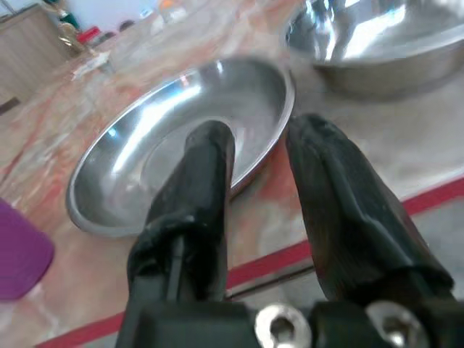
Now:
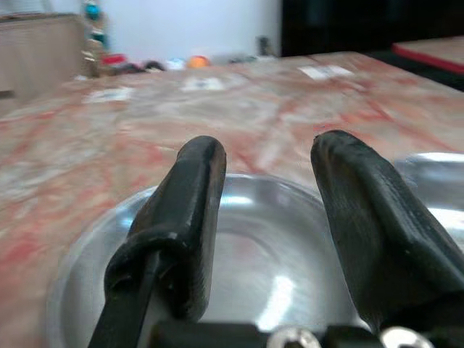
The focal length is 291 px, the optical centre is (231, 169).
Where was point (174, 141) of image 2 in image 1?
[150, 74]
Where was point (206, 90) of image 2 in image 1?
[172, 23]
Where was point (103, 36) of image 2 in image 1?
[69, 16]
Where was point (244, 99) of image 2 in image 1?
[206, 15]
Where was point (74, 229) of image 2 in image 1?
hidden
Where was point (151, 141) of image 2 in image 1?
[131, 83]
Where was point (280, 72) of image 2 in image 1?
out of view
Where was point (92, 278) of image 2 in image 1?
[97, 181]
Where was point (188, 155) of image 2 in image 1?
on the gripper
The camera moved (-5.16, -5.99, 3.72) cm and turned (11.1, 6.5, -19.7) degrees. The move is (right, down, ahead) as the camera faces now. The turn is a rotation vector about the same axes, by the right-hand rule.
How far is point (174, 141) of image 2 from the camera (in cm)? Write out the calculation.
Same point in image 1: (150, 74)
Lens distortion: small
With the camera's turn undone = (150, 74) rotated by (-11.1, -6.5, 19.7) degrees = (146, 104)
Disparity in y = 104 − 141 = -37 px
Pixels from centre = 104 − 169 = -65 px
Depth = (focal length × move down − pixels from centre × move ahead) / disparity = (291 × (-5.99) − (-65) × 3.72) / (-37) = (-1743.09 − (-241.8)) / (-37) = -1501.29 / (-37) = 40.6 cm
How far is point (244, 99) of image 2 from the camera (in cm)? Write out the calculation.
Same point in image 1: (206, 15)
Lens distortion: small
With the camera's turn undone = (206, 15) rotated by (-11.1, -6.5, 19.7) degrees = (217, 75)
Disparity in x = 217 − 244 = -27 px
Pixels from centre = 217 − 231 = -14 px
Depth = (focal length × move right − pixels from centre × move ahead) / disparity = (291 × (-5.16) − (-14) × 3.72) / (-27) = (-1501.56 − (-52.08)) / (-27) = -1449.48 / (-27) = 53.7 cm
